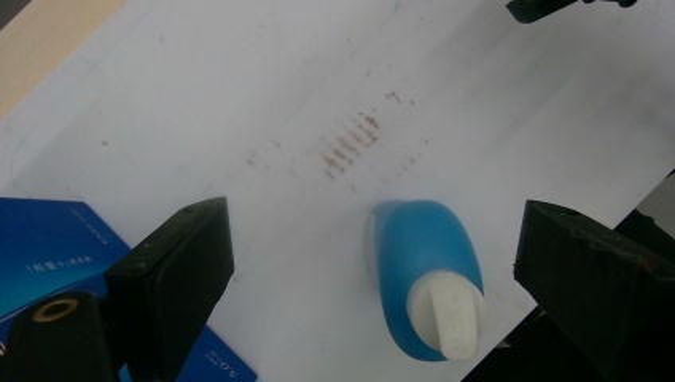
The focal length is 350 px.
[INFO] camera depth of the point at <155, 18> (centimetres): 35
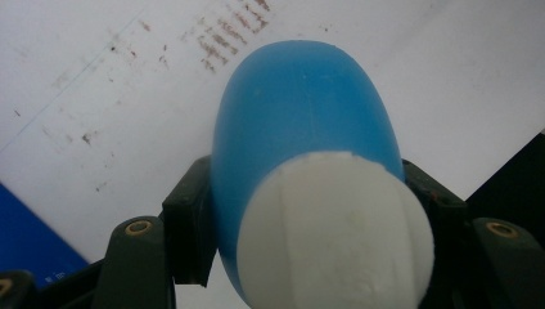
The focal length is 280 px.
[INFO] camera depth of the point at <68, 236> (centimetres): 23
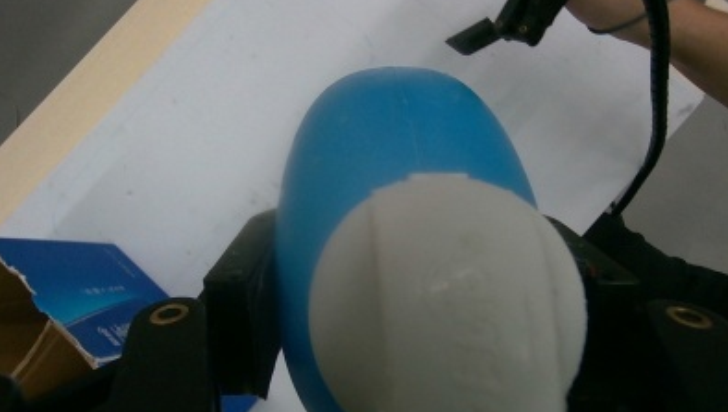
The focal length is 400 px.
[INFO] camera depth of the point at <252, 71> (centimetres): 47
